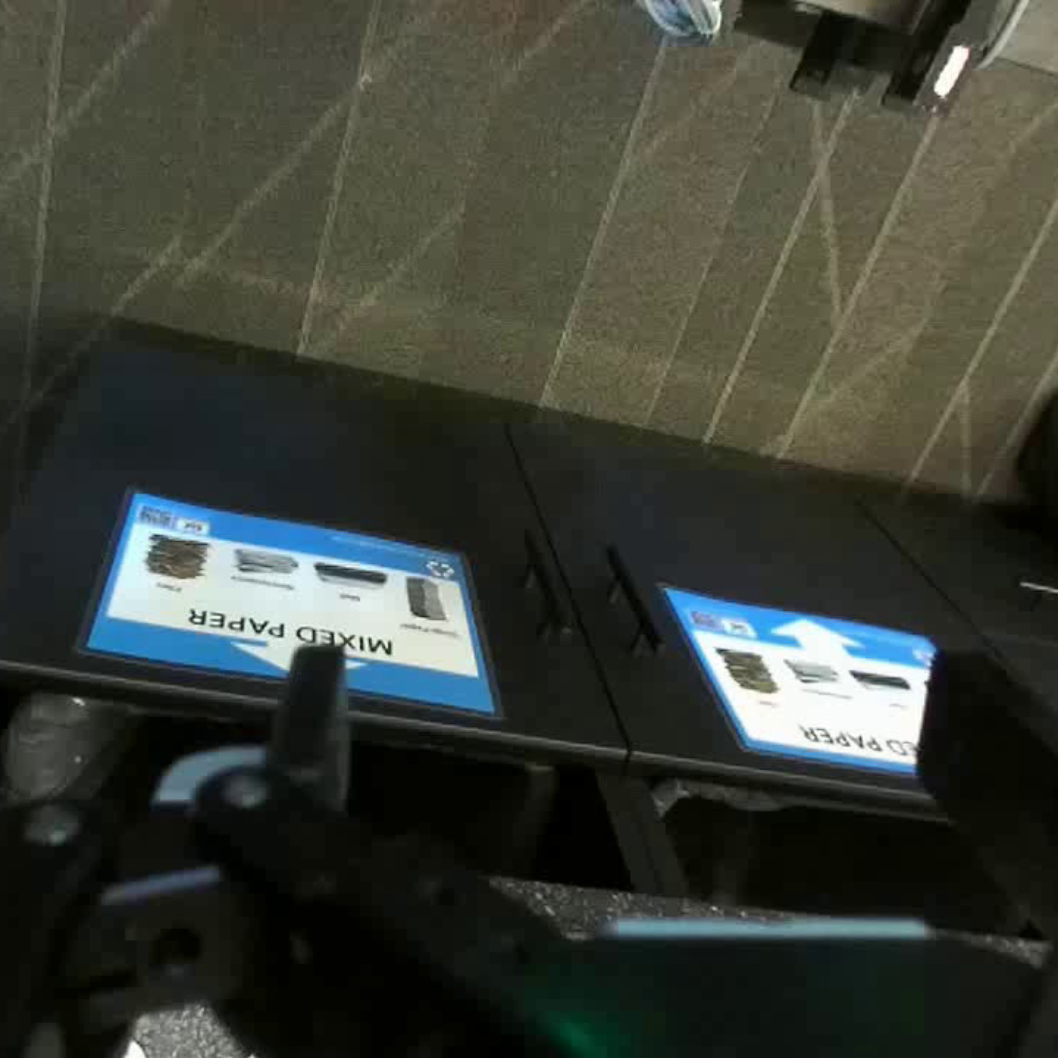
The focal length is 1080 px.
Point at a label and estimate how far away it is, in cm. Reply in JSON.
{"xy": [237, 589], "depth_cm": 80.3}
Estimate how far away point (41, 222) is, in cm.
121.3
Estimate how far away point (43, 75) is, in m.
1.139
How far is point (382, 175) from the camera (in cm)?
121.5
